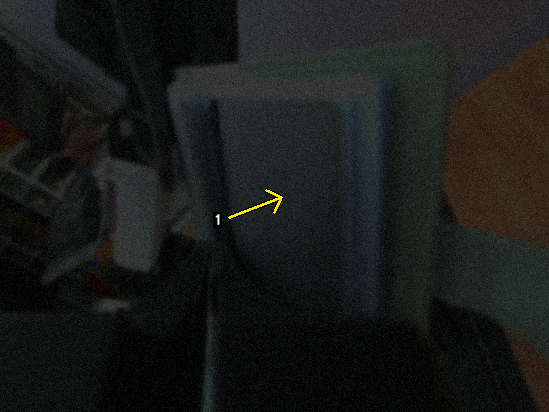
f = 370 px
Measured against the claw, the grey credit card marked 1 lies right.
